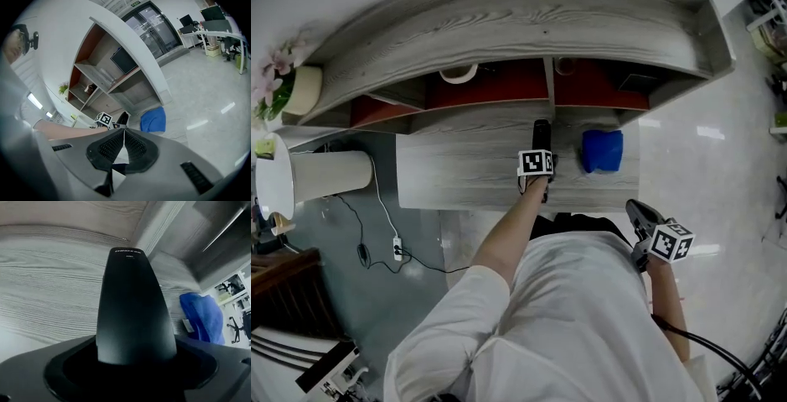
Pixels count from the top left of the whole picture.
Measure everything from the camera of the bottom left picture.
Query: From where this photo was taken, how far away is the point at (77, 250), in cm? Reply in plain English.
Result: It's roughly 16.8 cm from the lens.
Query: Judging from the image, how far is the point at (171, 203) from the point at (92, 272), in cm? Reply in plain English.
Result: Around 15.9 cm.
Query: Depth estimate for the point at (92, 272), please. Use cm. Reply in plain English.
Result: 16.1 cm from the camera.
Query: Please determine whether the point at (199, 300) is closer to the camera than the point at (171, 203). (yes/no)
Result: no
